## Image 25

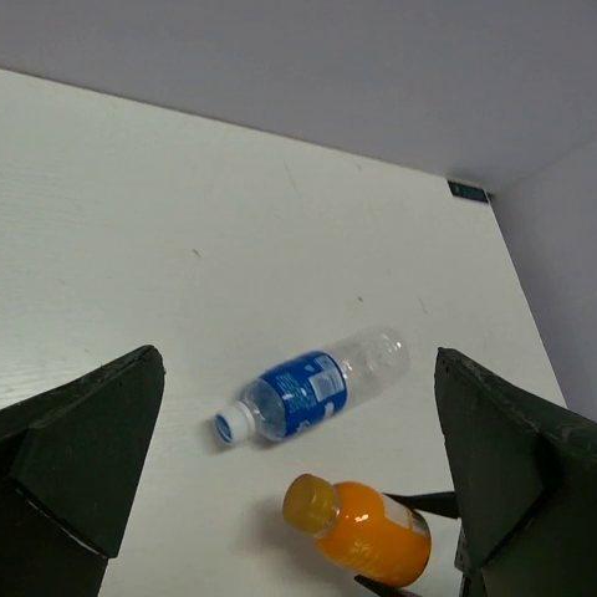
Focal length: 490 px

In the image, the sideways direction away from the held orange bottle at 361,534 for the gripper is left.
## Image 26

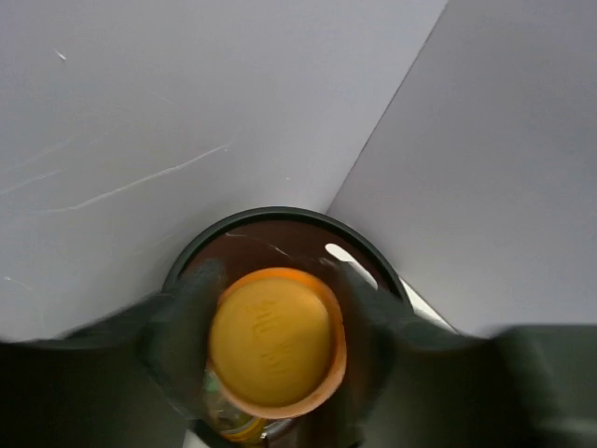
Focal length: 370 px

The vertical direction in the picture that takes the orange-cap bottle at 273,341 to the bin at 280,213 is up.
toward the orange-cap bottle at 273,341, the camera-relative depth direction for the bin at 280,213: closer
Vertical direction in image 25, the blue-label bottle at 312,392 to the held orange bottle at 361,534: down.
